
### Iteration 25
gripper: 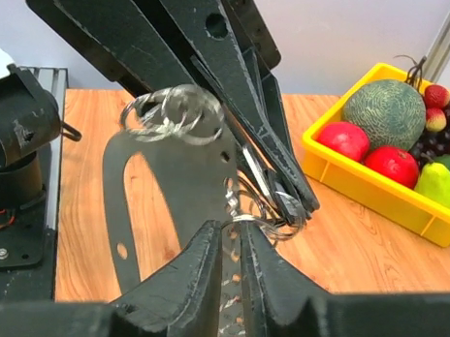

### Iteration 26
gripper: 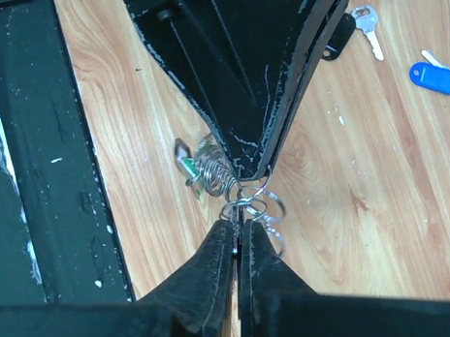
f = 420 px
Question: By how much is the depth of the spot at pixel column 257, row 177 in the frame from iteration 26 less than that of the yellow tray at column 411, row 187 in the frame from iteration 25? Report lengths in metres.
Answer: 0.364

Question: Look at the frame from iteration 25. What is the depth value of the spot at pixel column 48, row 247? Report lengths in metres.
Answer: 0.432

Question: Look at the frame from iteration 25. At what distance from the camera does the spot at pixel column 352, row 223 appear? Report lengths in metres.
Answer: 0.540

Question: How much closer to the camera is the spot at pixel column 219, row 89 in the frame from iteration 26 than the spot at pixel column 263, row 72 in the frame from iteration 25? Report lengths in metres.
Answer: 0.046

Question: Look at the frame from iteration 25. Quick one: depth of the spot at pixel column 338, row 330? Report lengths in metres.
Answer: 0.033

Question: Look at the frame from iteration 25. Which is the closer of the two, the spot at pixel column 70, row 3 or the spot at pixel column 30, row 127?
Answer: spot at pixel column 70, row 3

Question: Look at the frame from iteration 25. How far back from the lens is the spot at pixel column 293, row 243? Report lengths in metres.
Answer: 0.495

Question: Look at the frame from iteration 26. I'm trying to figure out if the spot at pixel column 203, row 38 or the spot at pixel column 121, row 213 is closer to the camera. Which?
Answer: spot at pixel column 203, row 38

